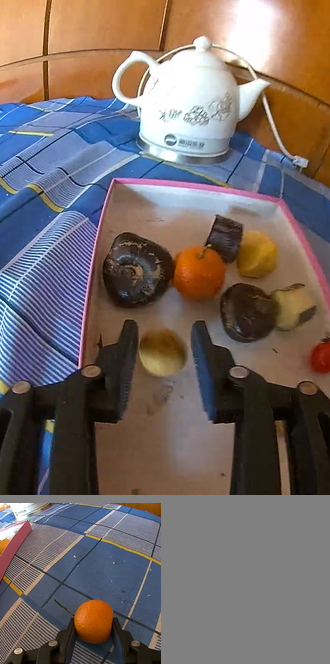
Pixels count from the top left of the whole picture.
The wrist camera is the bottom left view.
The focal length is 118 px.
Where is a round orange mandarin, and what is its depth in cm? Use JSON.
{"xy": [93, 621], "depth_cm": 9.5}
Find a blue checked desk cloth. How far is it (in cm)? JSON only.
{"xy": [115, 563], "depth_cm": 17.2}
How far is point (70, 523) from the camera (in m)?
0.237
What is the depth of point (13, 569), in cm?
17.2
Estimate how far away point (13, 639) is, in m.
0.112
